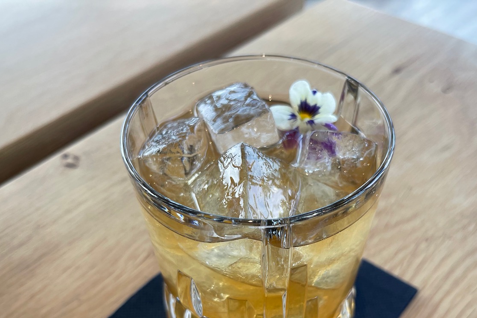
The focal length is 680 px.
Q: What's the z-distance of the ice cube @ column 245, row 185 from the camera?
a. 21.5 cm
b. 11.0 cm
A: a
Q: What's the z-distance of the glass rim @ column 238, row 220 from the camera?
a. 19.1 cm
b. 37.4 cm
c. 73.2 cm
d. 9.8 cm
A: a
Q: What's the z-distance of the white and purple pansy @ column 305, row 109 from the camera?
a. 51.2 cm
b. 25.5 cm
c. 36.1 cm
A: b
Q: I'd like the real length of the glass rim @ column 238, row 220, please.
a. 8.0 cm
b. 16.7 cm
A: a
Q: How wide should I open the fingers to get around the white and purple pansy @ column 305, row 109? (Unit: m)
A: 0.024 m
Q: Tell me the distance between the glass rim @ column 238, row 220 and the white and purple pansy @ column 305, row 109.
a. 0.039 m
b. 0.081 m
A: b
